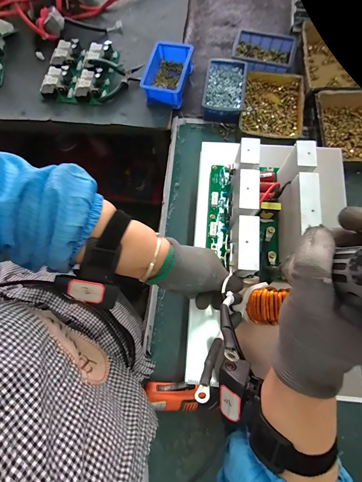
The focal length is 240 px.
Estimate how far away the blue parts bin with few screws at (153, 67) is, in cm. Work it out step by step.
Opposite edges: (176, 43), (158, 103)
Real size ~ 15.8 cm
Size in the image = sqrt((176 - 158)**2 + (103 - 43)**2) = 63 px
Depth = focal length * real size / size in the image = 240 * 15.8 / 63 = 60.2 cm
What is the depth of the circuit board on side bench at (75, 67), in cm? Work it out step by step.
Opposite edges: (44, 76), (114, 76)
Real size ~ 18.9 cm
Size in the image = 114 - 44 = 70 px
Depth = focal length * real size / size in the image = 240 * 18.9 / 70 = 64.8 cm
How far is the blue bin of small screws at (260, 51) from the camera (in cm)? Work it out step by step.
Opposite edges: (232, 49), (294, 57)
Real size ~ 15.7 cm
Size in the image = sqrt((294 - 232)**2 + (57 - 49)**2) = 63 px
Depth = focal length * real size / size in the image = 240 * 15.7 / 63 = 59.8 cm
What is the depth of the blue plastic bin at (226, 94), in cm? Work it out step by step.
Opposite edges: (229, 59), (219, 121)
Real size ~ 15.7 cm
Size in the image = sqrt((229 - 219)**2 + (121 - 59)**2) = 63 px
Depth = focal length * real size / size in the image = 240 * 15.7 / 63 = 59.8 cm
